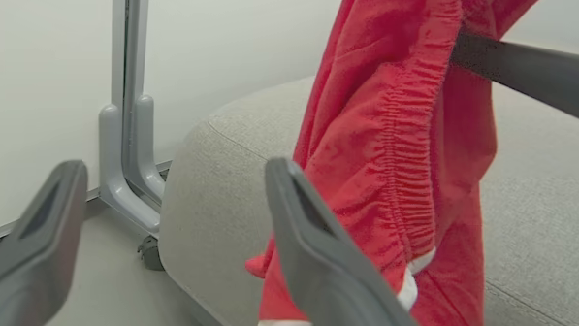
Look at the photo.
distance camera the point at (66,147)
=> 728 millimetres
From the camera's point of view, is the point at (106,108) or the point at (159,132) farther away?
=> the point at (159,132)
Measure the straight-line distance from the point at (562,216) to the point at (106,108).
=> 634 millimetres
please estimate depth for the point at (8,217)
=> 688 millimetres
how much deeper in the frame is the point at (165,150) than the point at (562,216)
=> 496 millimetres
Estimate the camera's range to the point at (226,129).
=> 554 millimetres
